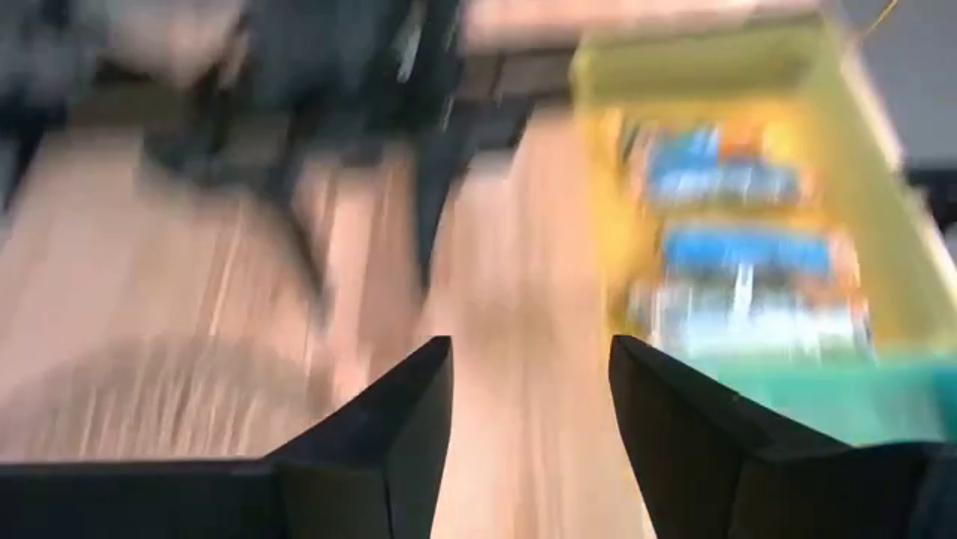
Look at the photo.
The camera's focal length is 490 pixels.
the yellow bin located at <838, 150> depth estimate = 34.7cm.
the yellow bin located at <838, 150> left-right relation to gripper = Right.
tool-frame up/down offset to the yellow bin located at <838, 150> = Up: 1.6cm.
